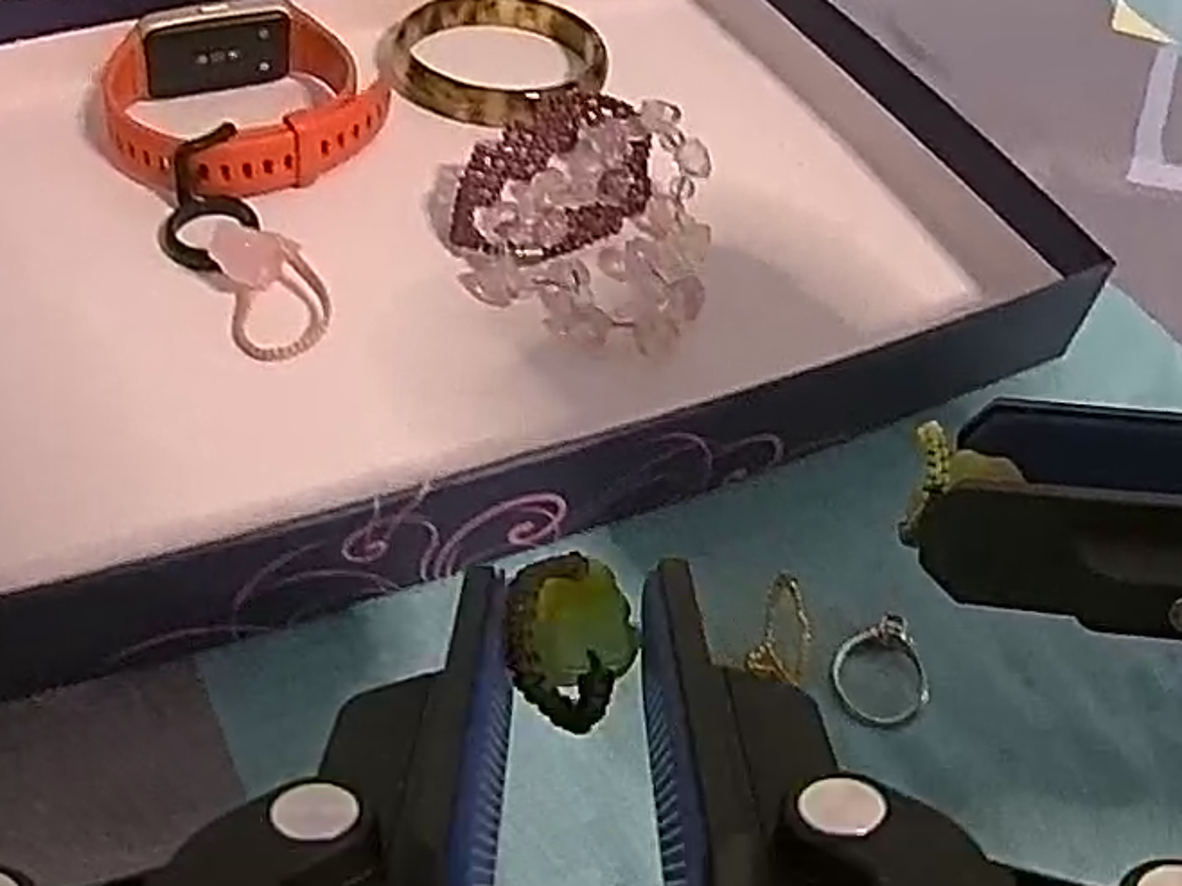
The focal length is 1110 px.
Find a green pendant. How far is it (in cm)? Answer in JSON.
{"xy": [566, 631], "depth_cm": 12.0}
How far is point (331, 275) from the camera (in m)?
0.239
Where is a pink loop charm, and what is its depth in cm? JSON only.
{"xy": [257, 290], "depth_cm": 23.3}
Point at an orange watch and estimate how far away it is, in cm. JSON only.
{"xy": [241, 92], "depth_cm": 28.5}
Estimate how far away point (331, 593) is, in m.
0.177
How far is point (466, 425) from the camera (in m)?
0.215
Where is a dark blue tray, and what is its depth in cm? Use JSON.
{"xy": [385, 552], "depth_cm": 17.5}
